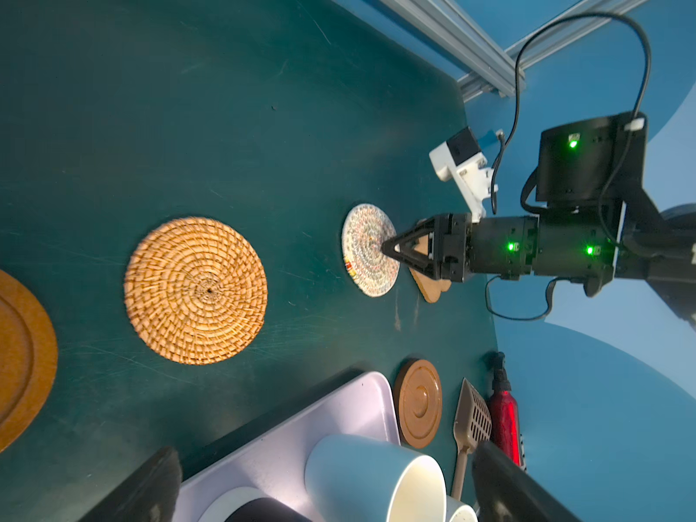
Looking at pixel x=337, y=257 and pixel x=313, y=483, what sits nearer the lens is pixel x=313, y=483.
